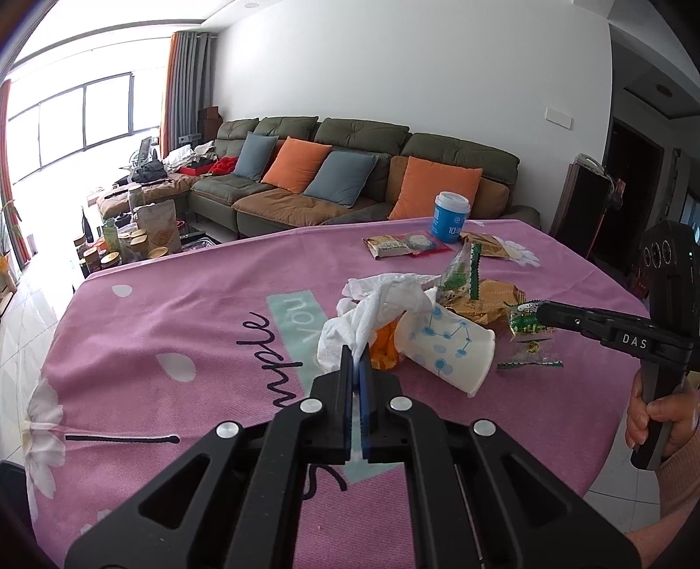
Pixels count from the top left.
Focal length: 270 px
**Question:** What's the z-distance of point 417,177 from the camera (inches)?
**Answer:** 50.1 inches

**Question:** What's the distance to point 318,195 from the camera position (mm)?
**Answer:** 1512 millimetres

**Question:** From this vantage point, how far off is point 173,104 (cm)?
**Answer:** 211.6 centimetres

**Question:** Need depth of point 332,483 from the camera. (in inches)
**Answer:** 4.6 inches

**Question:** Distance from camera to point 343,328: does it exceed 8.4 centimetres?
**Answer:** yes

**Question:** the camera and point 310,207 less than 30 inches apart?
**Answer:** no

